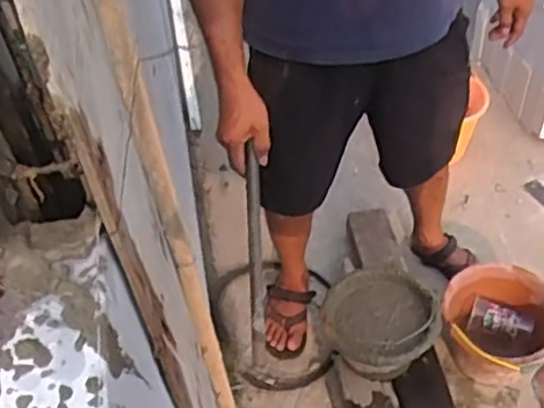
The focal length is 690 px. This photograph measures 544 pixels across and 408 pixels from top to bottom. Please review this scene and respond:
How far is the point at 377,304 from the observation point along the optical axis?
5.095ft

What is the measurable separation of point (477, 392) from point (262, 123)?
3.126 ft

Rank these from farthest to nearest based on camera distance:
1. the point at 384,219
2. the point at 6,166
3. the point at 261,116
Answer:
1. the point at 384,219
2. the point at 261,116
3. the point at 6,166

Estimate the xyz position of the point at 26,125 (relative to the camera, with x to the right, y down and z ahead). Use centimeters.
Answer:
(-22.4, -6.9, 69.1)

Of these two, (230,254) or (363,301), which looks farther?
(230,254)

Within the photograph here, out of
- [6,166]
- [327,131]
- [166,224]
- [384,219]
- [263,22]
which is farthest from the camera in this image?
[384,219]

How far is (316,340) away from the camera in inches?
70.03

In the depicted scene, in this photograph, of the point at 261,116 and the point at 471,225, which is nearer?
the point at 261,116

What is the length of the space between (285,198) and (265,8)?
430 millimetres

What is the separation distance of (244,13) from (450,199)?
112.3cm

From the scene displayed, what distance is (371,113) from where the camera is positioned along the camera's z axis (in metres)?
1.423

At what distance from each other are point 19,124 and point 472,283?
4.059 feet

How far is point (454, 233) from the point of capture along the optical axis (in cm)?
203.1

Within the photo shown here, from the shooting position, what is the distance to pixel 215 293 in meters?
1.869

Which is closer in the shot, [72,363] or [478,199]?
[72,363]

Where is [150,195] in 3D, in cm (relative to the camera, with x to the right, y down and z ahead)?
(-15.1, -0.8, 91.6)

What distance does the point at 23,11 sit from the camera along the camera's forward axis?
0.461 meters

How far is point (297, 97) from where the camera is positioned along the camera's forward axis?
136.0cm

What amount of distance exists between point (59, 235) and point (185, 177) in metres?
1.531

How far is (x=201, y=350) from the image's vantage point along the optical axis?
119.3 cm

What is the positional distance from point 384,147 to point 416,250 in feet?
1.880

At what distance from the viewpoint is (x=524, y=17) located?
138.1 cm

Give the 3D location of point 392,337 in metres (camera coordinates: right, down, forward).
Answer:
(0.262, 0.291, 1.470)
